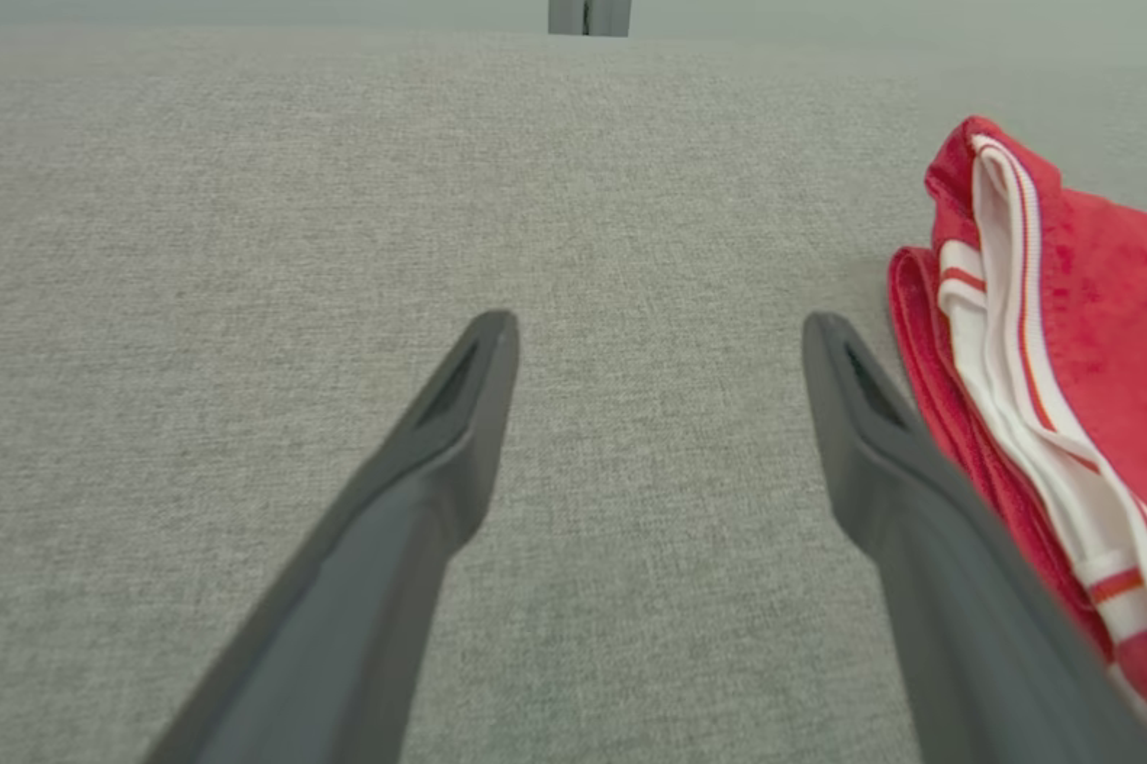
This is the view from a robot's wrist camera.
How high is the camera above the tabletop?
14.4 cm.
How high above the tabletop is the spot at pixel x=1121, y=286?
3.0 cm.
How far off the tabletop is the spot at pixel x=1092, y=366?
2.0 cm.
